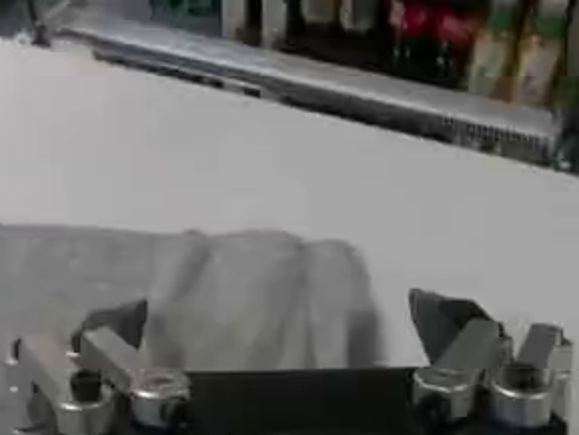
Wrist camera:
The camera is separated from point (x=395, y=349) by 23cm.
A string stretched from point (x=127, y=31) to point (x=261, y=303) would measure 105cm.
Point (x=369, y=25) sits 107cm from the camera.
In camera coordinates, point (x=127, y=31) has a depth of 118cm.
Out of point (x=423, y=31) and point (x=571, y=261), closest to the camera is point (x=571, y=261).
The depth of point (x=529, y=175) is 30cm.
